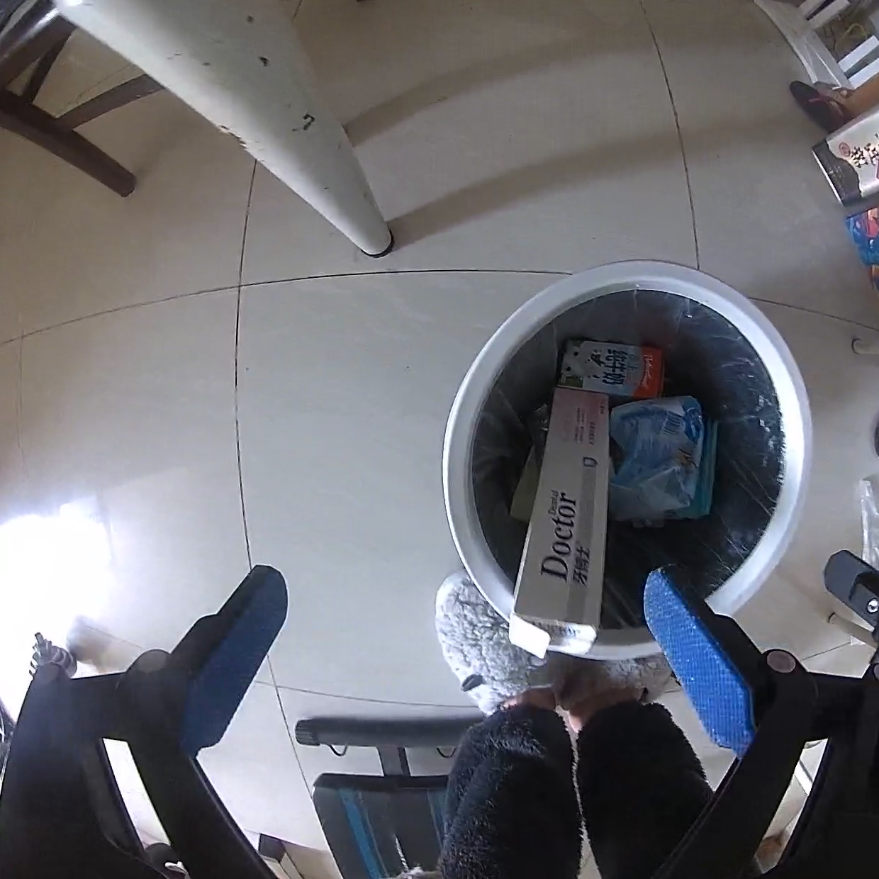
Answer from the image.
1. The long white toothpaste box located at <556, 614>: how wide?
4.7 centimeters
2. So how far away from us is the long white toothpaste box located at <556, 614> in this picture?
20.7 centimeters
